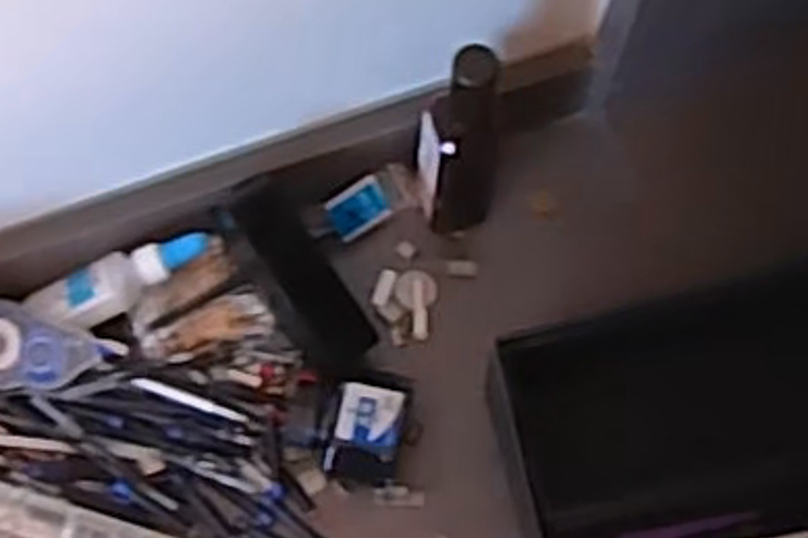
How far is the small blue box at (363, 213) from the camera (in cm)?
70.4
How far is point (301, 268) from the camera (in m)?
0.67
